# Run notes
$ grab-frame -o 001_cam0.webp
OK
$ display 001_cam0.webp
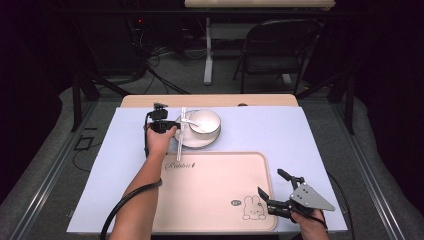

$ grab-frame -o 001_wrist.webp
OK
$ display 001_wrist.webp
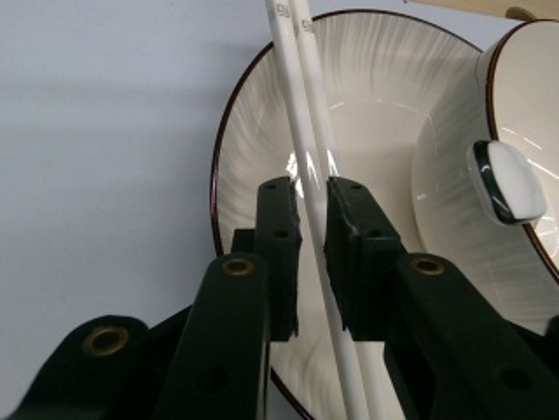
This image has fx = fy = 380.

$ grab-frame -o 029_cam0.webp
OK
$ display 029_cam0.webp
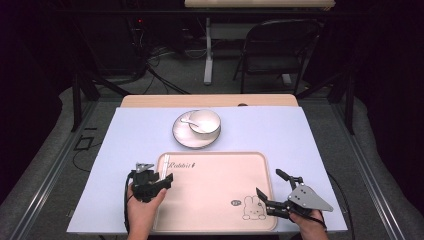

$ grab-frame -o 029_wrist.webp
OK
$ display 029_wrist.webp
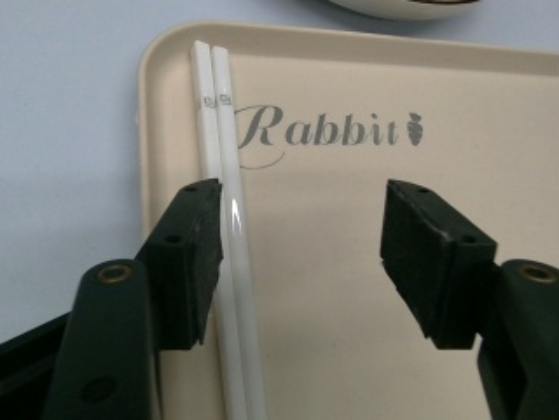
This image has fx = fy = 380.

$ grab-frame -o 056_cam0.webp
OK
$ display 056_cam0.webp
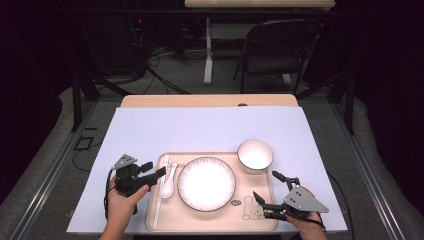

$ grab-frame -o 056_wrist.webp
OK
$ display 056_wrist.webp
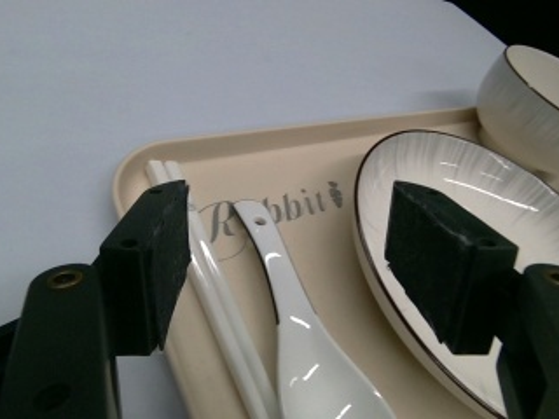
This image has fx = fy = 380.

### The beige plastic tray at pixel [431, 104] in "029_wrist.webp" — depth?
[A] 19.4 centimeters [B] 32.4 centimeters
[A] 19.4 centimeters

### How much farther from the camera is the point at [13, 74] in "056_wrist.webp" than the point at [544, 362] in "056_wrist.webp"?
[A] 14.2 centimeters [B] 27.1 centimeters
[A] 14.2 centimeters

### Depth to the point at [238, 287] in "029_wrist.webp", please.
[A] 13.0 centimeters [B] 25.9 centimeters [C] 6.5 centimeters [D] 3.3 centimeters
[A] 13.0 centimeters

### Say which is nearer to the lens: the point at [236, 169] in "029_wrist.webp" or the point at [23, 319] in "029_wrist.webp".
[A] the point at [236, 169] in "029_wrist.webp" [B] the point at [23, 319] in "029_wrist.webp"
[B] the point at [23, 319] in "029_wrist.webp"

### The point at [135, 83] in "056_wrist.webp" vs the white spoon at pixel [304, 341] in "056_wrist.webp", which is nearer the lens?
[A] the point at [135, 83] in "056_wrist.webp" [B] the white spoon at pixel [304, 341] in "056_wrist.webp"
[B] the white spoon at pixel [304, 341] in "056_wrist.webp"

